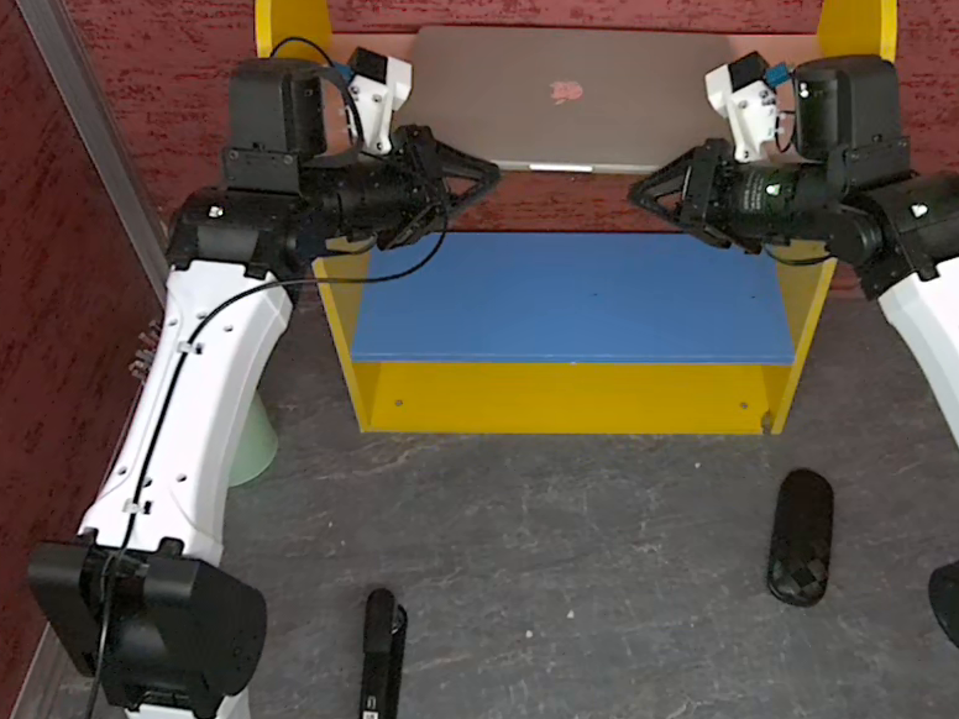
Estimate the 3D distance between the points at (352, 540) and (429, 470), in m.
0.120
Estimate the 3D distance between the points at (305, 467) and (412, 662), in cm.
27.7
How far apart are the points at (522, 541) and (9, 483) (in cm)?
52.7
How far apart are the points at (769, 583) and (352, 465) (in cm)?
49.3
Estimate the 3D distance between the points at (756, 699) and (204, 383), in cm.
62.7
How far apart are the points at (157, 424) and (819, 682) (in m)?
0.686
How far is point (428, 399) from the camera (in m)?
1.103
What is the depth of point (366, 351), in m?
0.970
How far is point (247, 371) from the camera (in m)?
0.544
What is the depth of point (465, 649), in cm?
91.8
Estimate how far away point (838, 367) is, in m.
1.160
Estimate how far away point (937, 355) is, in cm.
55.9
